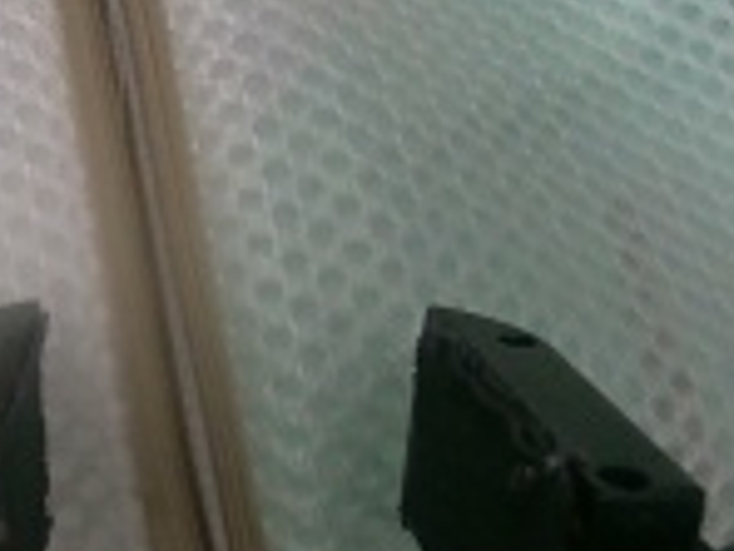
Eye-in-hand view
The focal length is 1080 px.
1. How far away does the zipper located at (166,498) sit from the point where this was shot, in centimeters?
11.0
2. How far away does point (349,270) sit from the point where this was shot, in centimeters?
12.6
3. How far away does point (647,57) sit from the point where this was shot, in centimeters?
15.5
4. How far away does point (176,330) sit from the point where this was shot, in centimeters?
11.8
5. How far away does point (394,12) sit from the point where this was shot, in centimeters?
14.8
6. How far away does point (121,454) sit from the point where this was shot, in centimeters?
11.1
